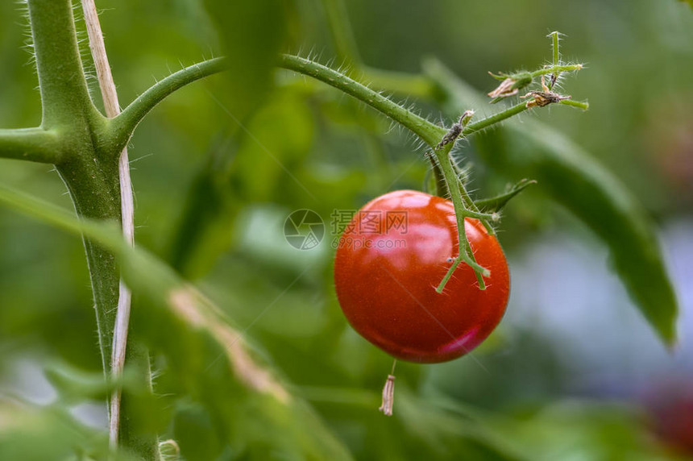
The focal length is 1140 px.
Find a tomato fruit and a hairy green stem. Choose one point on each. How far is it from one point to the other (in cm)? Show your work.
Tomato fruit: pixel (412, 276), depth ≈ 19.3 cm
Hairy green stem: pixel (367, 97), depth ≈ 17.8 cm
Offset in the image plane ≈ 3.0 cm
Depth offset = 19.3 − 17.8 = 1.5 cm
Straight-line distance = √(offset in the image plane² + depth offset²) = √(3.0² + 1.5²) = 3.4 cm
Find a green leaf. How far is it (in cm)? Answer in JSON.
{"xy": [577, 197], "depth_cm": 26.4}
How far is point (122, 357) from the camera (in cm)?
17.7
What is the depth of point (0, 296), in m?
0.341
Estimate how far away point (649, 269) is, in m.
0.252
